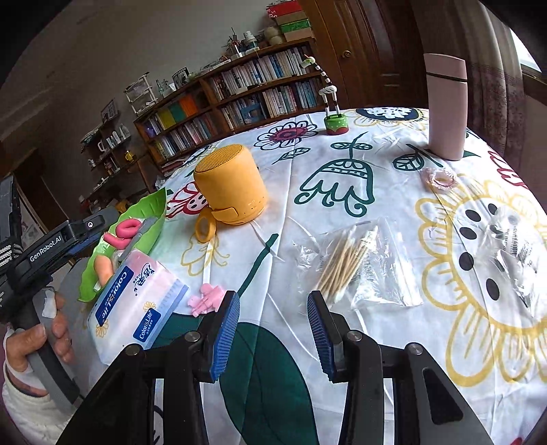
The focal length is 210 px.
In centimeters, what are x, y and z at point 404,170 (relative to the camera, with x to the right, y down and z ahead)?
(16.9, -9.3, 22.8)

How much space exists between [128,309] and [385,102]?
71.00 inches

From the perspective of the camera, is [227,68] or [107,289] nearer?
[107,289]

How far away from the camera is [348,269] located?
0.162m

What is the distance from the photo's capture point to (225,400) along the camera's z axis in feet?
0.401

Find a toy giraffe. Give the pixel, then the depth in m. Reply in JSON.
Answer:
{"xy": [333, 113], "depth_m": 0.344}

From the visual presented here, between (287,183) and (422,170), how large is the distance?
0.189 meters

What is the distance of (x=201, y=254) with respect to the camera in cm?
24.2

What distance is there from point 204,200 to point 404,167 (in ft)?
1.023

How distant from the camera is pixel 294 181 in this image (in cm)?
27.9

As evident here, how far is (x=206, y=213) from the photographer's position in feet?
0.833

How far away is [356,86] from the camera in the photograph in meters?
1.157

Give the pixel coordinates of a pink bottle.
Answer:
[446,106]

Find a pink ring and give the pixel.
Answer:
(441,178)

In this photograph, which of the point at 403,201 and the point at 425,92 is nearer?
the point at 403,201

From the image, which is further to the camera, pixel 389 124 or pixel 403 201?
pixel 389 124

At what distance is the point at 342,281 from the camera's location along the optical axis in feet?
0.511

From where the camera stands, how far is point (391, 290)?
142 mm

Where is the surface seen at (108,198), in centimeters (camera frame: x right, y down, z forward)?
(-226.1, -58.1, 215.0)

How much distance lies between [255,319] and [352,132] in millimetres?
363
